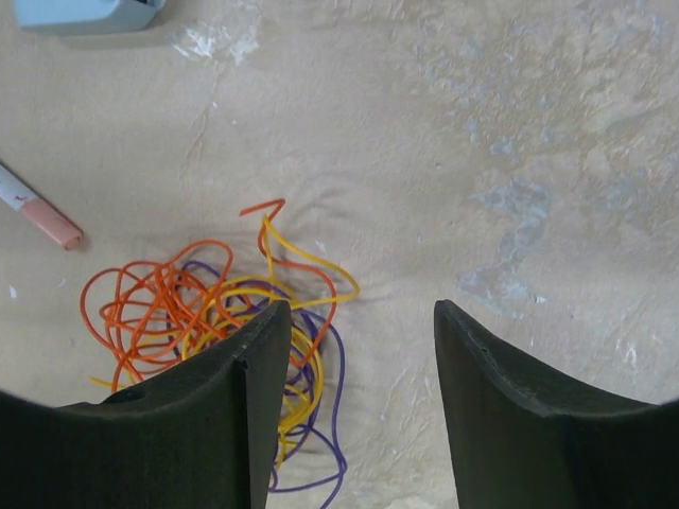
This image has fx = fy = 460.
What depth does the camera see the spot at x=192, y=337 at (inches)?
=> The camera is 9.2 in from the spot at x=192, y=337.
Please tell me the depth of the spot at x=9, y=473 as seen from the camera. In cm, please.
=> It's 3.8 cm away.
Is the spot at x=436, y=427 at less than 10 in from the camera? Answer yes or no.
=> Yes
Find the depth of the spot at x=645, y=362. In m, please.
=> Around 0.185 m.
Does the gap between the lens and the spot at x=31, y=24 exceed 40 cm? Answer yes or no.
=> No
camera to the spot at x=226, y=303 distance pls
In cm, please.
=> Depth: 23.3 cm.
